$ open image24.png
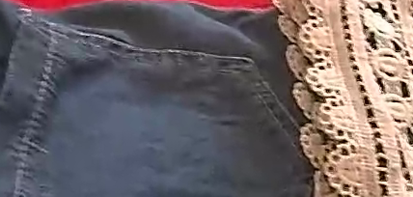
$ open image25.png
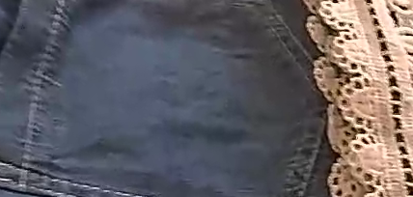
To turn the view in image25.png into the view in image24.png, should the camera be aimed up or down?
up
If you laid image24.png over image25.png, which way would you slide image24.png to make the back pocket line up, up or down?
up
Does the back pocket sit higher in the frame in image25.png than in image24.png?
yes
